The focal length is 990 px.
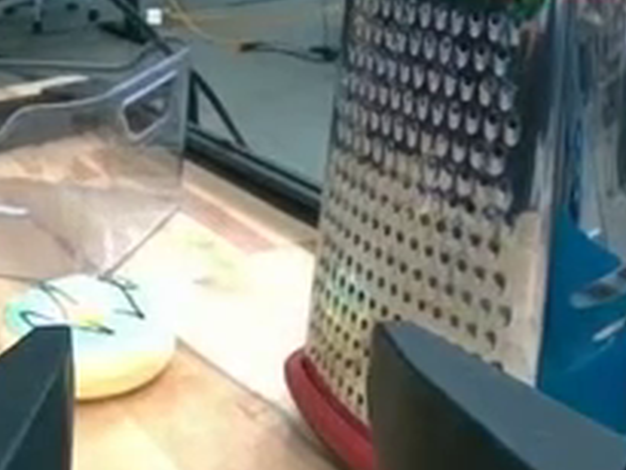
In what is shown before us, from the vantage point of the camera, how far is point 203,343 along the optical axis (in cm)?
48.3

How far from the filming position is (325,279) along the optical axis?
15.27 inches

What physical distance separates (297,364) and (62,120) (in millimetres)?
199

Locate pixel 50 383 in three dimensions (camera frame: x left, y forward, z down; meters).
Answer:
(0.024, 0.088, 0.013)

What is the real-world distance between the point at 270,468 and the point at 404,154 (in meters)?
0.140

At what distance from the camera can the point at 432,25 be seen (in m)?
0.311

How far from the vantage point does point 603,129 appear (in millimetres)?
291

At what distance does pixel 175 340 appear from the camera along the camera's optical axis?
485 mm

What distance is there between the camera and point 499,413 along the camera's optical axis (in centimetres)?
8.6

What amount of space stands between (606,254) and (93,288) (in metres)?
0.253

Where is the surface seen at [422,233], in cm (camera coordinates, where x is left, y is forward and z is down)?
(-3.4, 33.1, -0.1)

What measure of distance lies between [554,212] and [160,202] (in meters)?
0.353

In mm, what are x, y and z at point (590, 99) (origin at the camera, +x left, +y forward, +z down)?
(-74, 287, -37)

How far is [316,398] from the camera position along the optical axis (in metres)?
0.392

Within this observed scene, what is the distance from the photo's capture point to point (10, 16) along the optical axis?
4.506 m

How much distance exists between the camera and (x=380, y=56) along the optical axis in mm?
335
